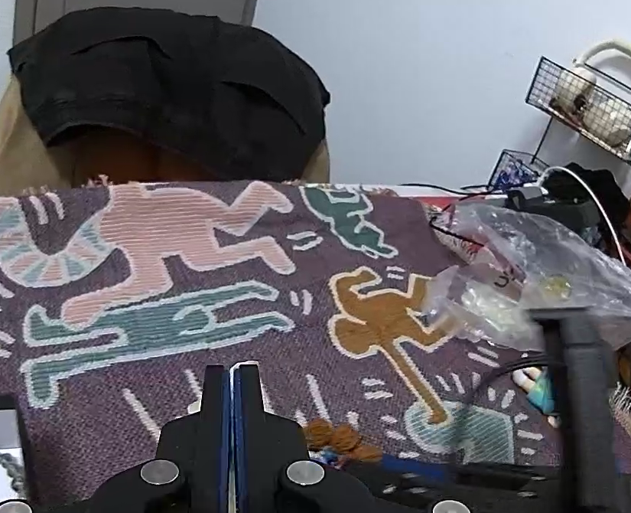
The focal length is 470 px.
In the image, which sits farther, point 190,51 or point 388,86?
point 388,86

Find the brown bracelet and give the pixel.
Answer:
(333,434)

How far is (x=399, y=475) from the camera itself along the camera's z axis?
0.219 meters

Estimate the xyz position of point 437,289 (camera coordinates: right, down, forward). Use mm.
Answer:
(125, 33, 466)

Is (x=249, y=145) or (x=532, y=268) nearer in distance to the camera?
(x=532, y=268)

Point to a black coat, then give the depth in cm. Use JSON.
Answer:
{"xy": [170, 91], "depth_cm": 62.2}

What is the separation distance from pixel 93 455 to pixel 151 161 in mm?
496

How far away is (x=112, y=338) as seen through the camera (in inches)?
12.73

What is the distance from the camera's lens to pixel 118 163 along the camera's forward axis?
1.975ft

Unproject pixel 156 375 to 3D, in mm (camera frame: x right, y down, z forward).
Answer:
(-110, 85, 312)

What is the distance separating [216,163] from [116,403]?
42.2 cm

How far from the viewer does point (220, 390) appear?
0.361 ft

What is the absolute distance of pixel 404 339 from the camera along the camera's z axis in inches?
17.03

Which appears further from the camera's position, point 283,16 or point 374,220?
point 283,16

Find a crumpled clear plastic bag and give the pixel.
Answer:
(529,276)

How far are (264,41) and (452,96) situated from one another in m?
0.558

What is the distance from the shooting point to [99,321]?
33.2 cm

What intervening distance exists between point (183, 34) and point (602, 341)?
0.656 m

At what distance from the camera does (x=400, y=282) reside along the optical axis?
0.508 m

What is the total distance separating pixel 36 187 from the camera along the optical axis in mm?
521
